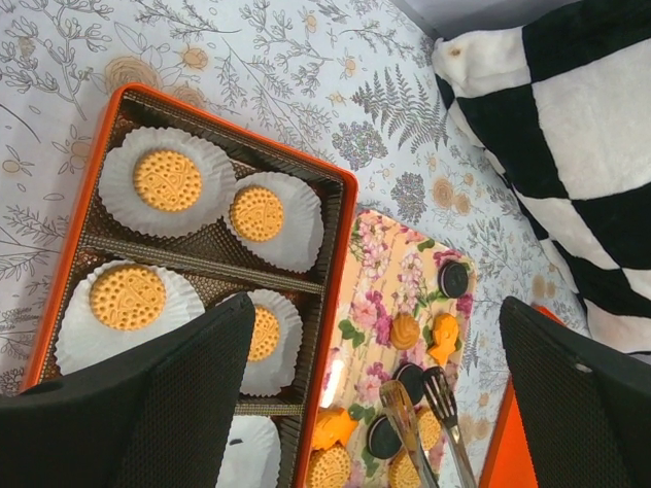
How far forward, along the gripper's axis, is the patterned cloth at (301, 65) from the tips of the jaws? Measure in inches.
About 13.2 inches.
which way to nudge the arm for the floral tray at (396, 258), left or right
Right.
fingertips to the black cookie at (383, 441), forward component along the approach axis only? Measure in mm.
About 61 millimeters.
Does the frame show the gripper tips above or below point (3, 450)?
Above.
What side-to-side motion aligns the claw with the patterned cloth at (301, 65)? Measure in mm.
81 millimeters left.
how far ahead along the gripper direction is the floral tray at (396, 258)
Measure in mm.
About 232 millimeters.
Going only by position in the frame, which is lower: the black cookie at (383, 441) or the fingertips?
The black cookie at (383, 441).
